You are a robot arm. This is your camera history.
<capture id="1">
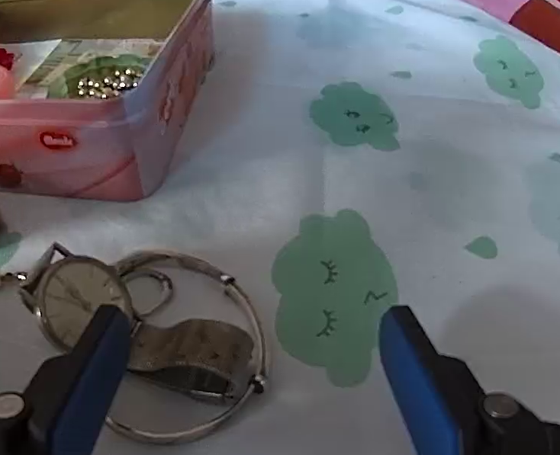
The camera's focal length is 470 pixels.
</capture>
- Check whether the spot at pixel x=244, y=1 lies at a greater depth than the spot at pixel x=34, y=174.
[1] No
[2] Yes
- 2
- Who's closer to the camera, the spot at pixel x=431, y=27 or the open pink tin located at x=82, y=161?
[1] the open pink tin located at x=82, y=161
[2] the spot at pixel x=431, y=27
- 1
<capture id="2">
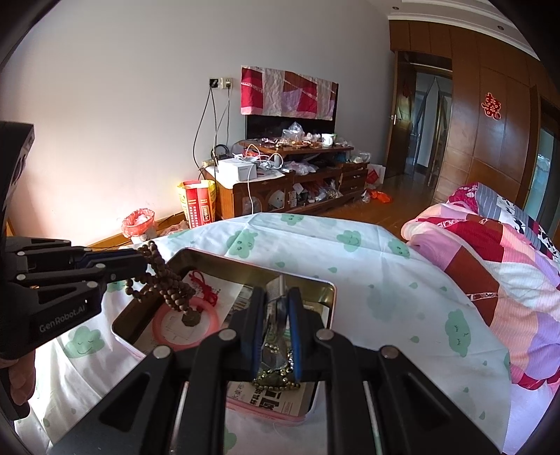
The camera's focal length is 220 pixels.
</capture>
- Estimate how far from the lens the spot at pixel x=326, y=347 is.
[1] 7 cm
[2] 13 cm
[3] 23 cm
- 1
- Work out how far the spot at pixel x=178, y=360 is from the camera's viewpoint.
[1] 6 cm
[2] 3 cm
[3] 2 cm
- 1
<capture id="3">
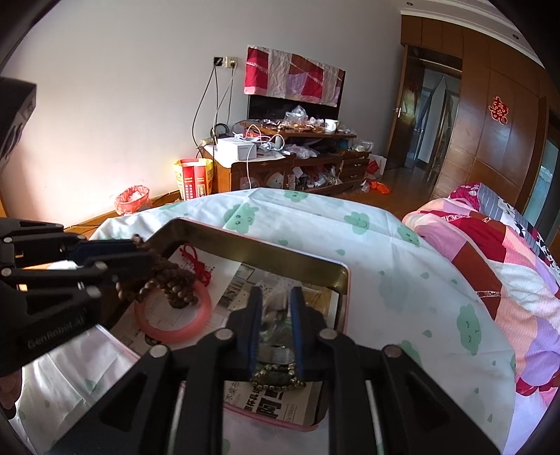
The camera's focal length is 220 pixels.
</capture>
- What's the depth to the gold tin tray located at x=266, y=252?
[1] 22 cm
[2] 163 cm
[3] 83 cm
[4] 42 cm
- 1
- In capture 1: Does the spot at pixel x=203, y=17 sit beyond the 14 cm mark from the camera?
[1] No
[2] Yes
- 2
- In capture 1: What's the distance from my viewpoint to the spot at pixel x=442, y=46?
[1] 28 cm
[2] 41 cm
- 1
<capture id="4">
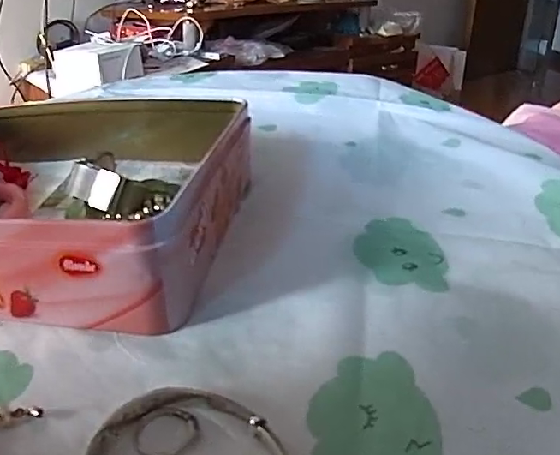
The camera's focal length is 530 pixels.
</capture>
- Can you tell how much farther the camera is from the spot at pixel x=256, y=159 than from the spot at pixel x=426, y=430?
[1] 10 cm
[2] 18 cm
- 2
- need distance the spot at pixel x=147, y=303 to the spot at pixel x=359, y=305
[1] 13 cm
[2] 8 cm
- 2
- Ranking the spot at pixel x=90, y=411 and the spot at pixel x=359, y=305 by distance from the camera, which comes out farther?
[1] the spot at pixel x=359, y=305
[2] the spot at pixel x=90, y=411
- 1
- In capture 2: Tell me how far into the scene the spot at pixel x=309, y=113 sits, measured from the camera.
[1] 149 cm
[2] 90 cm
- 1
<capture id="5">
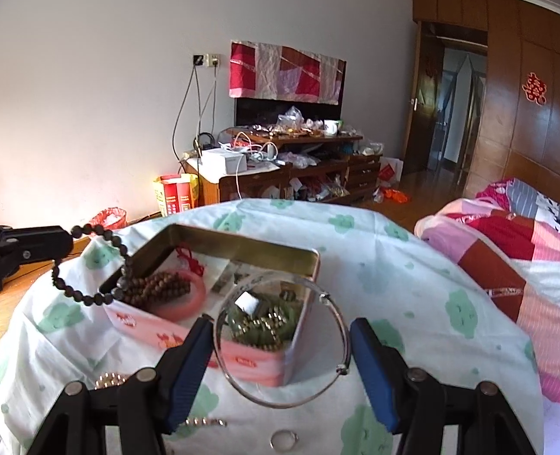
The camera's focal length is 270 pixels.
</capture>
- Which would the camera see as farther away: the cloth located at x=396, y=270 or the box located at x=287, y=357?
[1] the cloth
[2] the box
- 1
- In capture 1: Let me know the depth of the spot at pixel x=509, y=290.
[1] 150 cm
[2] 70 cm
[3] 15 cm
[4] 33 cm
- 3
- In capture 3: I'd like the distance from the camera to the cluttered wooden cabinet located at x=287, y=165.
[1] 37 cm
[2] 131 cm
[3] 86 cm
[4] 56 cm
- 2
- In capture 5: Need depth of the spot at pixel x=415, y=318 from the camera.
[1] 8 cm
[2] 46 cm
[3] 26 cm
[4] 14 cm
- 3
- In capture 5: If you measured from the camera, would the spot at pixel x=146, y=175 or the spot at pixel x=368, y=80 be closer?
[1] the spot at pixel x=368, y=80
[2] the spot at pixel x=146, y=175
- 2
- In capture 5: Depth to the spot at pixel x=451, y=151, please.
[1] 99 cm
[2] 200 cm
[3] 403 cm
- 3
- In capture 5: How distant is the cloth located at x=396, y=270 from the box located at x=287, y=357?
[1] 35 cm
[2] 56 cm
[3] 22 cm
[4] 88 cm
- 3
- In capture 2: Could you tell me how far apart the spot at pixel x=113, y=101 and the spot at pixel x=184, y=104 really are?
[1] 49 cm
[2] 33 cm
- 1
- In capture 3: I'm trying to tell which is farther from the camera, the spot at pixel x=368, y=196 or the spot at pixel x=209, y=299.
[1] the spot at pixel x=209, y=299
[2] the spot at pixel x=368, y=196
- 2
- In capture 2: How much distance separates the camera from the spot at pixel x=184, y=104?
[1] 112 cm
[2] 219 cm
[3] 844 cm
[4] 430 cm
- 1
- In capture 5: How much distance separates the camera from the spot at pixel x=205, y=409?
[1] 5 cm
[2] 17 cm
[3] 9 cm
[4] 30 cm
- 2
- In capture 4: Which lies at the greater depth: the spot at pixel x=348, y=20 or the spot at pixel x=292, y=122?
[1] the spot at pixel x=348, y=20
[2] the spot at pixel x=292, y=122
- 1
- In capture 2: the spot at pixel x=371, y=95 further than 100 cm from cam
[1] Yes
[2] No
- 1
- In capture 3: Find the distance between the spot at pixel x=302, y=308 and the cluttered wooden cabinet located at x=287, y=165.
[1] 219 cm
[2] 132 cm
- 2
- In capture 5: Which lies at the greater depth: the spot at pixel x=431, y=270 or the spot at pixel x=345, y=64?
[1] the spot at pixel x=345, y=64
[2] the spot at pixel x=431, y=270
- 1
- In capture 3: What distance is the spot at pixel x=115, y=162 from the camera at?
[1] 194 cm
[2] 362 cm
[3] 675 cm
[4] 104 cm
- 4
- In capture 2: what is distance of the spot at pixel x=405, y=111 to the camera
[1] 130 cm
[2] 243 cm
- 2
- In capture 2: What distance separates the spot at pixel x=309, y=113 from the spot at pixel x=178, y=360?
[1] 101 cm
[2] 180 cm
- 2
